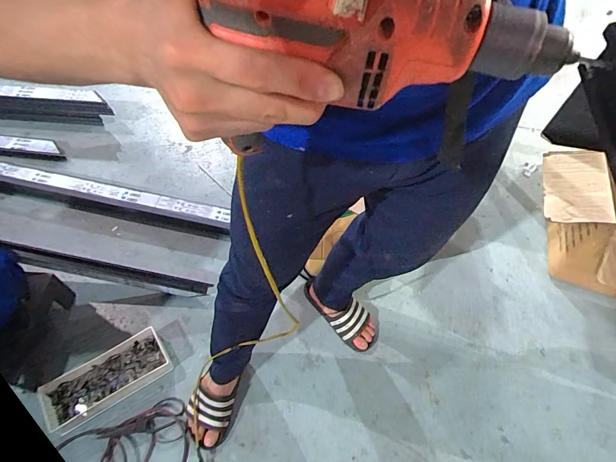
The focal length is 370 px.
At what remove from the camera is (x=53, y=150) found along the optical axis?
1494mm

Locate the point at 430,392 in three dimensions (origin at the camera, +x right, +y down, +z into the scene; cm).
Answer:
(33.7, 44.4, 101.1)

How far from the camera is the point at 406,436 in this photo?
946mm

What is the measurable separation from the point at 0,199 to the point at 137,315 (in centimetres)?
83.3

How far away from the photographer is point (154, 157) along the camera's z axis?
4.975 ft

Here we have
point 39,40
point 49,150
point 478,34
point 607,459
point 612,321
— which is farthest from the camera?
point 49,150

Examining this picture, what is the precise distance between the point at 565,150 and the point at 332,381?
1.032m

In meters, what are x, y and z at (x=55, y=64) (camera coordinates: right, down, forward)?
(-0.187, -0.123, 0.274)

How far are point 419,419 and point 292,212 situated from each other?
759 millimetres

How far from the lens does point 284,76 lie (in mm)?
193

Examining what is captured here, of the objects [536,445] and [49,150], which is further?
[49,150]

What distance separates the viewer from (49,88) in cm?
144.4

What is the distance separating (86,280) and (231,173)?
65.6 centimetres

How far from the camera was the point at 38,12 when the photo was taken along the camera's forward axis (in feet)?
0.834

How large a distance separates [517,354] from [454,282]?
0.265 metres

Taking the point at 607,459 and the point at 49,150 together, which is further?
the point at 49,150

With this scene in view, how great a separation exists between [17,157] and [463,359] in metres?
1.739

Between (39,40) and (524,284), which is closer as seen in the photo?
(39,40)

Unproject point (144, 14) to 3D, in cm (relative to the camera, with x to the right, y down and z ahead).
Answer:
(-10.5, -13.9, 23.6)

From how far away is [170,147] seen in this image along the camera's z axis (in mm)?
1560

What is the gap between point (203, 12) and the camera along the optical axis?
0.201 metres

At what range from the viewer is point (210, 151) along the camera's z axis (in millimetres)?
1570

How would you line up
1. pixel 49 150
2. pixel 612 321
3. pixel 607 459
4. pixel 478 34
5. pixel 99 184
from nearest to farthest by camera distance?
1. pixel 478 34
2. pixel 607 459
3. pixel 612 321
4. pixel 99 184
5. pixel 49 150
